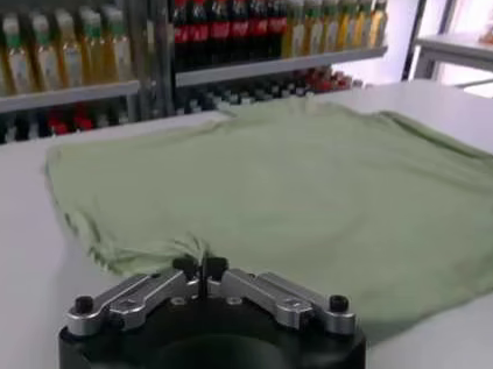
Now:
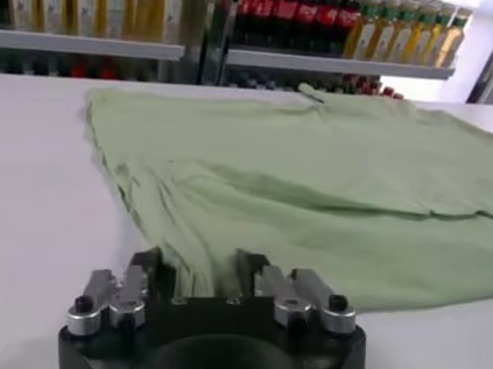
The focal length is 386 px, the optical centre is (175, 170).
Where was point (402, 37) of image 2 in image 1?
[332, 30]
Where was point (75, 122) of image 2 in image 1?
[37, 176]
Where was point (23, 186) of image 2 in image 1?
[5, 229]
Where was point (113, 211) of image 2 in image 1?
[64, 233]
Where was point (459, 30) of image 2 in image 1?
[382, 12]
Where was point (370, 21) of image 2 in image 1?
[299, 22]
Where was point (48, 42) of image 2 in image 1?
[21, 103]
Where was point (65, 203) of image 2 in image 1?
[32, 234]
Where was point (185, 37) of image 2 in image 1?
[138, 73]
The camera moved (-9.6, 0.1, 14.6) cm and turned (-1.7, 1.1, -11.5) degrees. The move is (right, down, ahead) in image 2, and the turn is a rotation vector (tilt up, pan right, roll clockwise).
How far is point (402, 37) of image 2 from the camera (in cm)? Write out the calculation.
Match in image 1: (332, 30)
Lens distortion: small
With the camera's turn undone = (332, 30) rotated by (1.7, -1.1, 11.5) degrees = (351, 52)
Parallax in x = 351 − 402 = -51 px
Pixels from centre = 351 − 175 = 176 px
Depth = (focal length × move right − pixels from centre × move ahead) / parallax = (386 × (-9.6) − 176 × 14.6) / (-51) = (-3705.6 − 2569.6) / (-51) = -6275.2 / (-51) = 123.0 cm
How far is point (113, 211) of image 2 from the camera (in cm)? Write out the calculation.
Match in image 1: (64, 233)
Lens distortion: small
With the camera's turn undone = (64, 233) rotated by (1.7, -1.1, 11.5) degrees = (47, 198)
Parallax in x = 47 − 113 = -66 px
Pixels from centre = 47 − 175 = -128 px
Depth = (focal length × move right − pixels from centre × move ahead) / parallax = (386 × (-9.6) − (-128) × 14.6) / (-66) = (-3705.6 − (-1868.8)) / (-66) = -1836.8 / (-66) = 27.8 cm
